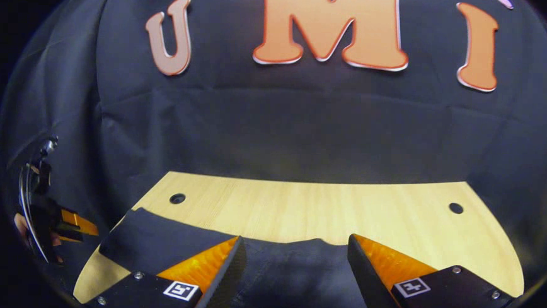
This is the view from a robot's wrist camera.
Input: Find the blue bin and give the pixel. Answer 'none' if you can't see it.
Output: none
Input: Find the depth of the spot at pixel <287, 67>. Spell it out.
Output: Forty-five centimetres
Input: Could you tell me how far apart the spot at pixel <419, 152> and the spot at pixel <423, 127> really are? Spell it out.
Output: Nine centimetres
